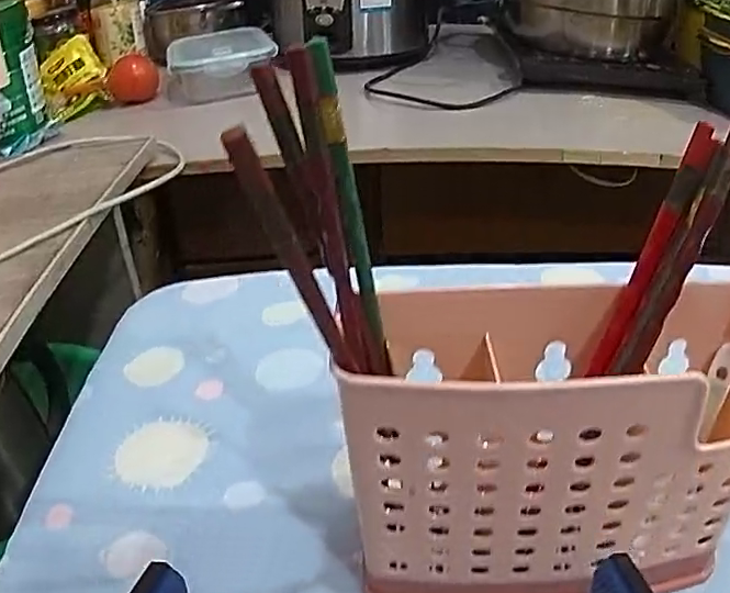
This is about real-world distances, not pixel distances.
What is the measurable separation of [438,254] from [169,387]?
1.684 ft

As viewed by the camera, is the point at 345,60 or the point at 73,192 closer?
the point at 73,192

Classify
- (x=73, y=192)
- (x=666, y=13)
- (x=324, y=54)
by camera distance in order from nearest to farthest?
(x=324, y=54) < (x=73, y=192) < (x=666, y=13)

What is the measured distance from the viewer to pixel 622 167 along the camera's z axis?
79.2cm

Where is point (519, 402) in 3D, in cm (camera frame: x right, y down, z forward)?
(5.3, 3.6, 22.6)

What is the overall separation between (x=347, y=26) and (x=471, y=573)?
81.7 centimetres

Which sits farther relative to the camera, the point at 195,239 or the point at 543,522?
the point at 195,239

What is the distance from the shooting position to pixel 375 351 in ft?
0.929

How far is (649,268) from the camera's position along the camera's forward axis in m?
0.264

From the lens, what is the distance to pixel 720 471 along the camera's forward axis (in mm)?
253

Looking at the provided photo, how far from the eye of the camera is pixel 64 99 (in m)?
0.910

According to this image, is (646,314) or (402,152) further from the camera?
(402,152)

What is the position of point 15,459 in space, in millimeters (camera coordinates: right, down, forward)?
(-356, 155, 606)

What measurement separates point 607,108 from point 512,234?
8.50 inches

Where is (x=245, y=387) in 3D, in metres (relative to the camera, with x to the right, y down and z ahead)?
(-0.083, 0.061, 0.457)

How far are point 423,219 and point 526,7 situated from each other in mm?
353

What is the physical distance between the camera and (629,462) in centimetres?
24.5

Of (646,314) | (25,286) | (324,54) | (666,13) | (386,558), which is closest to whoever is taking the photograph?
(324,54)

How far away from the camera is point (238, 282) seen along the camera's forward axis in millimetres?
575

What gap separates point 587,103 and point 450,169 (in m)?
0.221

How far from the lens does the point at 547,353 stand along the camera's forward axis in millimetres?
295

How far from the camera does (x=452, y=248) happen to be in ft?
2.922

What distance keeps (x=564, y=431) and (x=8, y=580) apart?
1.036ft
